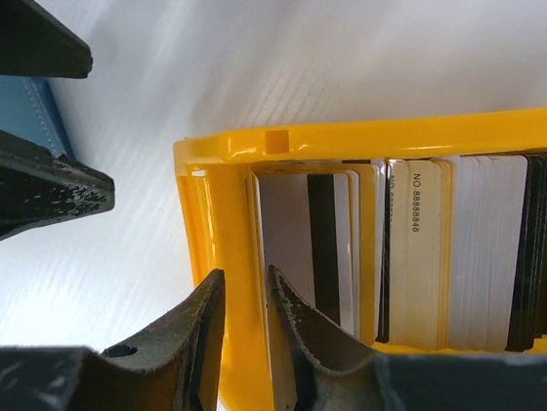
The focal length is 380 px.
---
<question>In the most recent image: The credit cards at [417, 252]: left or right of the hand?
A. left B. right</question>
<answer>B.</answer>
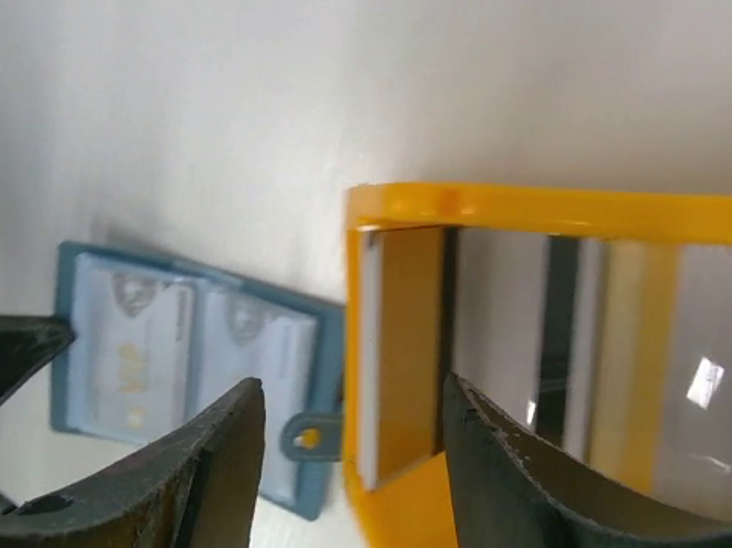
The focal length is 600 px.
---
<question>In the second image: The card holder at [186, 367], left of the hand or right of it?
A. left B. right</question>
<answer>A.</answer>
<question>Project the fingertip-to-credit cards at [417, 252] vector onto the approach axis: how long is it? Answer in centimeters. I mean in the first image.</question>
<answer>1.5 centimeters</answer>
